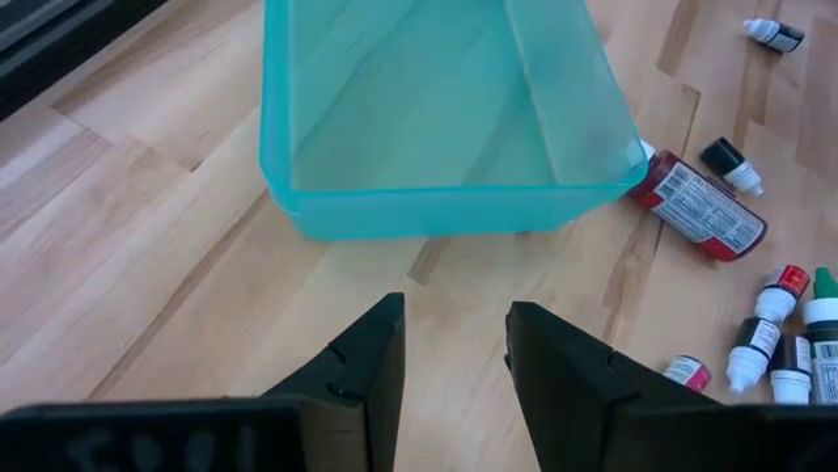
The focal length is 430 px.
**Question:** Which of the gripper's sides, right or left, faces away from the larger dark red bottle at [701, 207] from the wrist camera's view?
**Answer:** left

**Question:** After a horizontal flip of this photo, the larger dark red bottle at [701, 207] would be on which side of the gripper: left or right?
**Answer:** left

